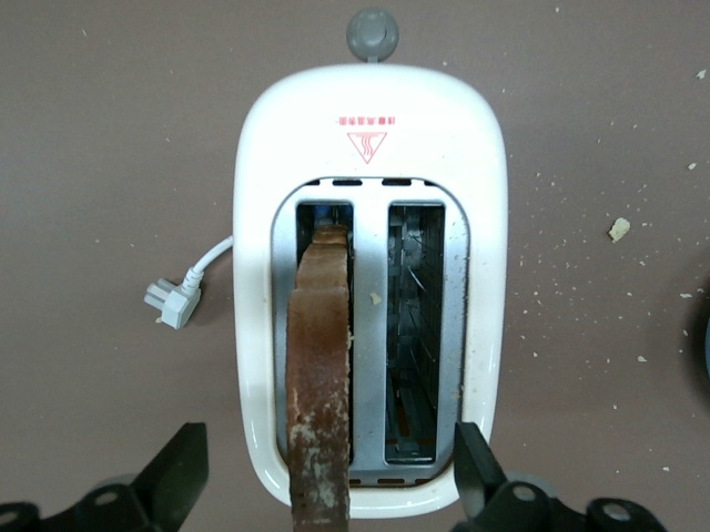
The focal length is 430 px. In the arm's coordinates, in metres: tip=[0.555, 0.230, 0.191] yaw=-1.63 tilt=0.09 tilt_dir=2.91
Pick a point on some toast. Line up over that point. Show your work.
Toast: pixel (320, 378)
Spot straight below the gripper: (331, 433)
Error right in the image ≈ 0.000 m
Error up in the image ≈ 0.036 m
Image right, in the arm's axes = (cos(yaw), sin(yaw)) = (cos(-1.63), sin(-1.63)) = (-0.059, -0.998)
Image up, in the arm's axes = (-sin(yaw), cos(yaw)) = (0.998, -0.059)
Move = error right × image right + error up × image up = 0.000 × (-0.059, -0.998) + 0.036 × (0.998, -0.059) = (0.036, -0.002) m
Goal = tip + move = (0.555, 0.230) + (0.036, -0.002) = (0.591, 0.228) m
Distance to move = √(0.036² + (-0.002)²) = 0.036 m
Already lined up (within 0.02 m)? 0.036 ≥ 0.02, so no
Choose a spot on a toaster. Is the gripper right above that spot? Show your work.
Toaster: pixel (371, 145)
Spot straight below the gripper: (331, 433)
Error right in the image ≈ 0.018 m
Error up in the image ≈ 0.110 m
Image right, in the arm's axes = (cos(yaw), sin(yaw)) = (cos(-1.63), sin(-1.63)) = (-0.059, -0.998)
Image up, in the arm's axes = (-sin(yaw), cos(yaw)) = (0.998, -0.059)
Move = error right × image right + error up × image up = 0.018 × (-0.059, -0.998) + 0.110 × (0.998, -0.059) = (0.109, -0.024) m
Goal = tip + move = (0.555, 0.230) + (0.109, -0.024) = (0.664, 0.206) m
Distance to move = √(0.109² + (-0.024)²) = 0.112 m
Lined up (within 0.02 m)? 0.112 ≥ 0.02, so no
